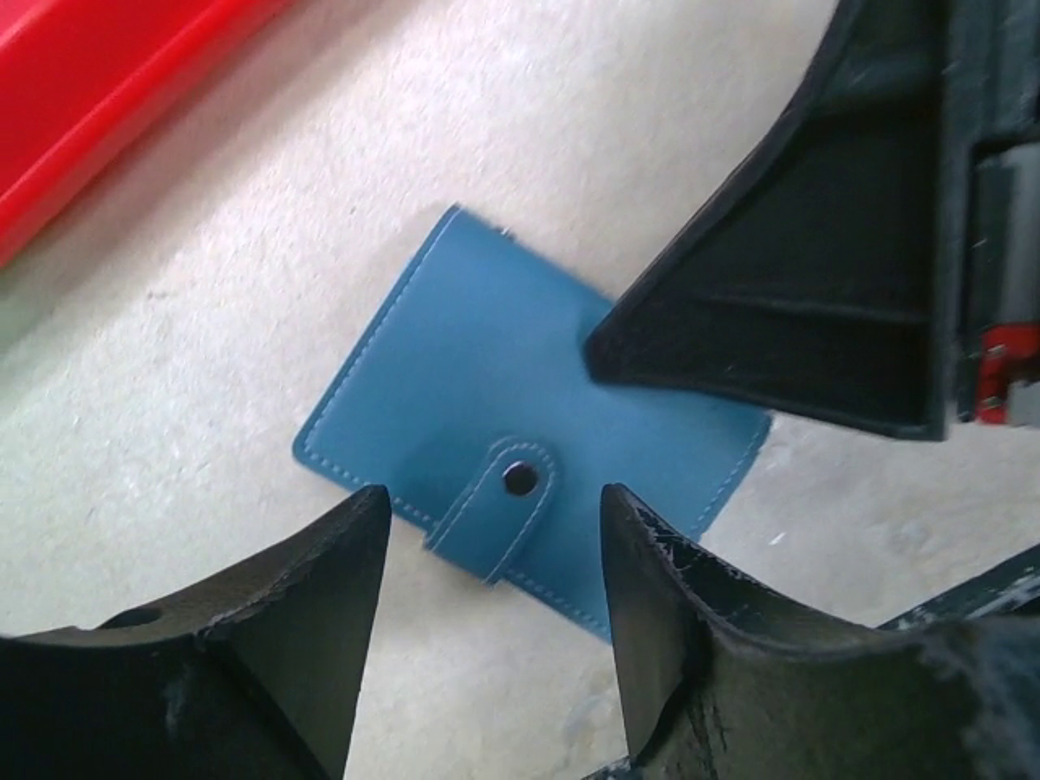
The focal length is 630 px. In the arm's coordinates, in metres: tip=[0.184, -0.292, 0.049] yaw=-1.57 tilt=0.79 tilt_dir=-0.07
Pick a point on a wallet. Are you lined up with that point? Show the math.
Wallet: pixel (463, 405)
Where the gripper would land, going straight down: (491, 490)
Offset right in the image ≈ -0.007 m
Offset up in the image ≈ 0.022 m
Image right, in the arm's axes = (cos(yaw), sin(yaw)) = (cos(-1.57), sin(-1.57)) = (0.001, -1.000)
Image up, in the arm's axes = (-sin(yaw), cos(yaw)) = (1.000, 0.001)
Move = offset right × image right + offset up × image up = -0.007 × (0.001, -1.000) + 0.022 × (1.000, 0.001) = (0.022, 0.007) m
Target = tip + move = (0.184, -0.292) + (0.022, 0.007) = (0.206, -0.285) m
Distance to move = √(0.022² + 0.007²) = 0.023 m
Lined up (within 0.02 m)? 0.023 ≥ 0.02, so no
